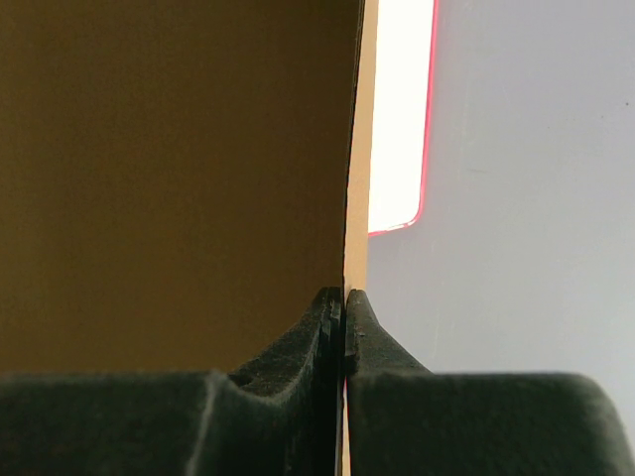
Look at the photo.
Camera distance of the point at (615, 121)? ~48.4 cm.
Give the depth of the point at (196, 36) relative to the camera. ~18.3 cm.
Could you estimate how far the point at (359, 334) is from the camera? ~9.6 cm.
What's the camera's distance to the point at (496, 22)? ~48.6 cm.
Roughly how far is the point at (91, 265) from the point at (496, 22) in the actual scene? ~49.6 cm.
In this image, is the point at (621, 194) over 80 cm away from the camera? No.
